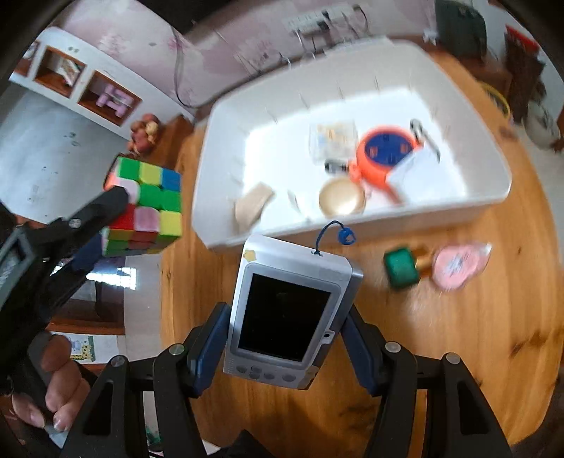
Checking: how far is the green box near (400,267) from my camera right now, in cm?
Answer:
18.3
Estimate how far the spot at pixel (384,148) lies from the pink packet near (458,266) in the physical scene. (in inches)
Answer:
5.7
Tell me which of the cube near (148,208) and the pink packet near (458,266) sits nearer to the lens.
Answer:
cube
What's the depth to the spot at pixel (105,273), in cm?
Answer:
183.8
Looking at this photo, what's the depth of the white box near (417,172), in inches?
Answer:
6.7
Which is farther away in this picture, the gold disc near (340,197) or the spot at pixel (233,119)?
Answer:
spot at pixel (233,119)
